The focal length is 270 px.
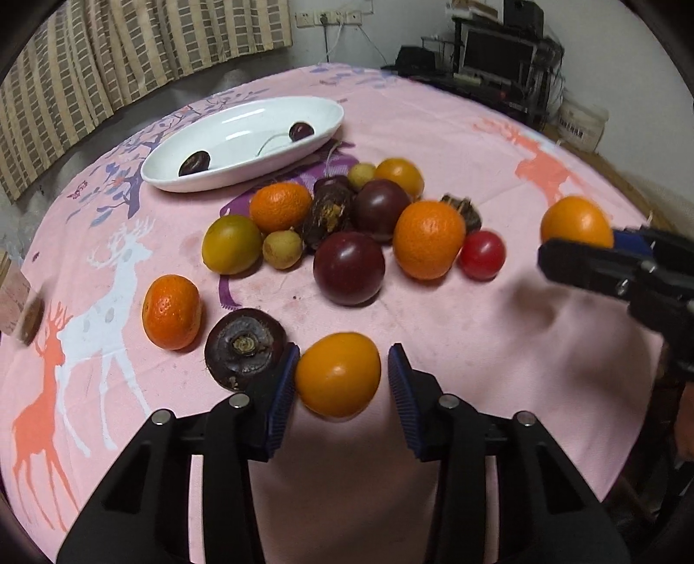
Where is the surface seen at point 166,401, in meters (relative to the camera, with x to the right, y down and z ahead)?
(-0.100, 0.065, 0.117)

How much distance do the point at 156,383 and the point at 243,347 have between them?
0.232ft

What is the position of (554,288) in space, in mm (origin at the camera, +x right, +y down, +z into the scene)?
(140, 2, 137)

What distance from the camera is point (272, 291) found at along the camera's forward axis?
0.514ft

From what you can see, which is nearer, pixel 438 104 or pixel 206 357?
pixel 206 357

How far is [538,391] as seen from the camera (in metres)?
0.098

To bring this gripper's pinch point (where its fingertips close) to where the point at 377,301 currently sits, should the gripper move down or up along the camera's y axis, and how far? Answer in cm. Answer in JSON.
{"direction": "up", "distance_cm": 2.6}

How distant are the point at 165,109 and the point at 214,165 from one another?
3.167ft

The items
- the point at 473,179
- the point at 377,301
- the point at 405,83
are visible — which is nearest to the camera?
the point at 377,301

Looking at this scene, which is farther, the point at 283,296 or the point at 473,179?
the point at 473,179

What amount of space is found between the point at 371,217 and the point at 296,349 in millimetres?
88

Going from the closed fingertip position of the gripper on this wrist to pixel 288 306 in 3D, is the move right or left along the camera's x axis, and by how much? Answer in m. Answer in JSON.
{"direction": "left", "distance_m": 0.031}

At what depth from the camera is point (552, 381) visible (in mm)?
100

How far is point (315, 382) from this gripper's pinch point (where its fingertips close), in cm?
3.5

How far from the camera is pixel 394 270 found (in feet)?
0.526

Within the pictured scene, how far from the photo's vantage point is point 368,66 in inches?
40.46

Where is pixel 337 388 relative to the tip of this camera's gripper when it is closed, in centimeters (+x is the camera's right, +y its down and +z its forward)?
(-0.2, 0.3, -3.6)

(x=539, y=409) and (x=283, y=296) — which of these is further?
(x=283, y=296)

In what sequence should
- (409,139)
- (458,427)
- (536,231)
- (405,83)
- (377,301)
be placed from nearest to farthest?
1. (458,427)
2. (377,301)
3. (536,231)
4. (409,139)
5. (405,83)

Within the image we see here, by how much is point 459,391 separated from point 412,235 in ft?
0.264

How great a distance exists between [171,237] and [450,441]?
239mm

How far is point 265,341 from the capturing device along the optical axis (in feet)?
0.390

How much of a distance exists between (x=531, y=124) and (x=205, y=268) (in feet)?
4.075

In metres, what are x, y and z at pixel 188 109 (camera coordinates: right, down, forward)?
(-0.383, -0.434, 0.468)

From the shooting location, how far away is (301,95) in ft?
1.402

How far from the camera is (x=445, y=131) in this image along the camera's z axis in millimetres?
282

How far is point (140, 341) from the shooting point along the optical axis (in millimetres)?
139
